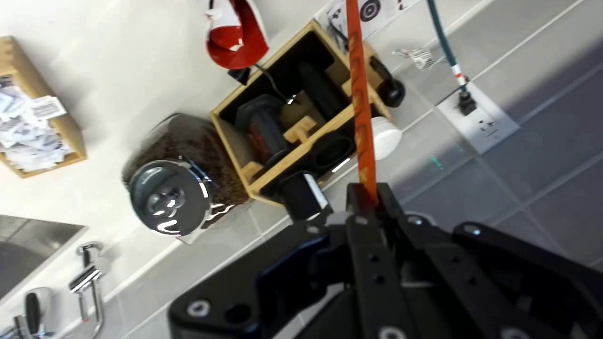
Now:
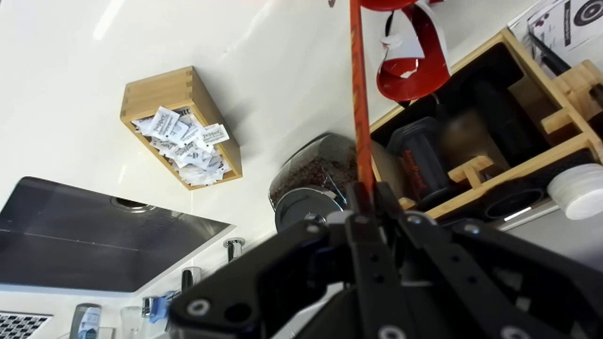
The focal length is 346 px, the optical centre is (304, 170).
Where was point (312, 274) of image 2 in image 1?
on the gripper
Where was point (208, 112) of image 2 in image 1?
[37, 85]
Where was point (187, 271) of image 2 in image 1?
[32, 295]
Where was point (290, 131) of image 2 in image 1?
[137, 112]
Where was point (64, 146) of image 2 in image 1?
out of view
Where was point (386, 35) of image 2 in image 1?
[210, 8]
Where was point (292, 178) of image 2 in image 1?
[144, 156]
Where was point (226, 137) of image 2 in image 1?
[62, 111]
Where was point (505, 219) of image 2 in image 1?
[334, 170]
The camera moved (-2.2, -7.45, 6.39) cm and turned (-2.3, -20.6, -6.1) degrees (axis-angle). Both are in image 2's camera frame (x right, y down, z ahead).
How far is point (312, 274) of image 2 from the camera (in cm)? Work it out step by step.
Match in image 1: it moves with the camera, so can't triangulate
Estimated depth ≈ 12.2 cm
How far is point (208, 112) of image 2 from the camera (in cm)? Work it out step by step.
Match in image 1: (37, 85)
Lens distortion: small
Without the rotation = (37, 85) rotated by (2.3, 20.6, 6.1) degrees = (205, 68)
Parallax in y = 68 - 112 = -44 px
Pixels from centre = 68 - 170 = -102 px
Depth = (focal length × move down - pixels from centre × move ahead) / parallax = (346 × (-7.45) - (-102) × 6.39) / (-44) = (-2577.7 - (-651.78)) / (-44) = -1925.92 / (-44) = 43.8 cm
